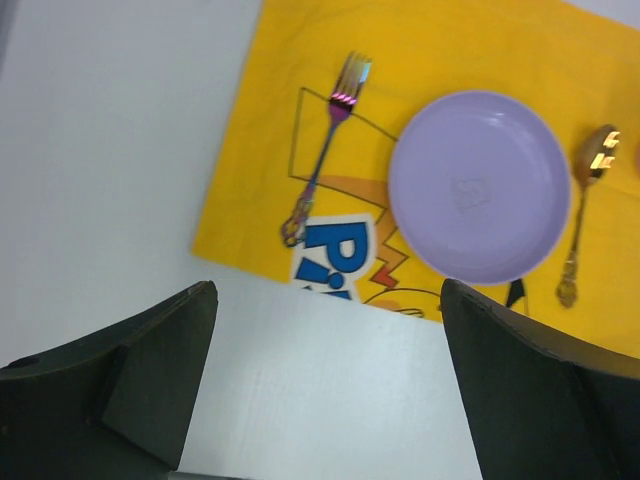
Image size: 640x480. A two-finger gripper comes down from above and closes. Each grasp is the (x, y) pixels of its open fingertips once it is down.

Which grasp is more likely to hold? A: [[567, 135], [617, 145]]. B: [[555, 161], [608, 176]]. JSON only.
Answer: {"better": "A", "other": "blocked"}

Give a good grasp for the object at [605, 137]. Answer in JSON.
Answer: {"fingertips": [[564, 150], [616, 162]]}

